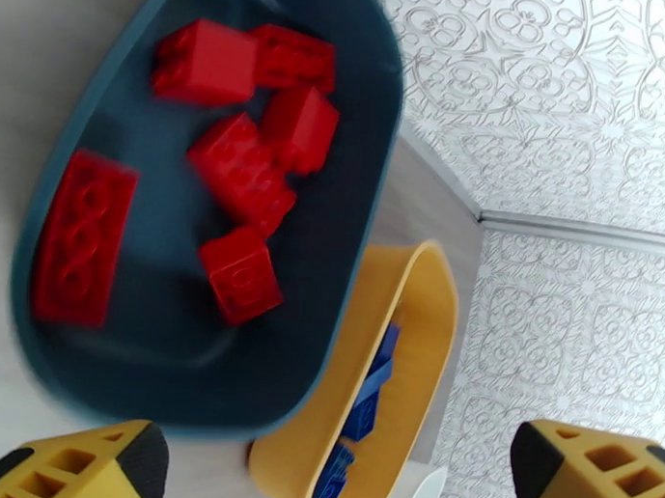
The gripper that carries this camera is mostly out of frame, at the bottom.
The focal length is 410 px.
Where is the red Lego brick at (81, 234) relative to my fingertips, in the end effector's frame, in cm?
9.5 cm left, 3.3 cm up, 6.7 cm forward

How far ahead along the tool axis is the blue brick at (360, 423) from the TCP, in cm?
18.2 cm

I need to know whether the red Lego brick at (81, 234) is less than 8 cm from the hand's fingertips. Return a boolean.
false

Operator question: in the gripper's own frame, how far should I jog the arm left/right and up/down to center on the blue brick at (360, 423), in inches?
1.2 in right, 7.8 in down

